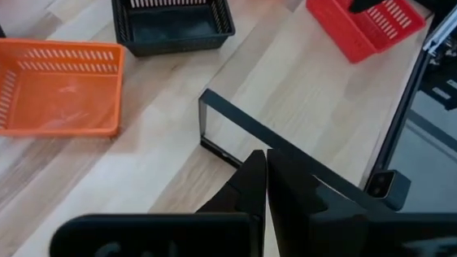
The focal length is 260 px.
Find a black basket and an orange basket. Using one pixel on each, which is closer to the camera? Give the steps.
Black basket: at (171, 14), depth ≈ 42.3 cm
Orange basket: at (51, 81), depth ≈ 34.9 cm
Compare the depths: 34.9 < 42.3
Closer to the camera: orange basket
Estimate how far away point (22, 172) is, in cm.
30.9
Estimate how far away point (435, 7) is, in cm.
53.6
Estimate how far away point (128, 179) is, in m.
0.329
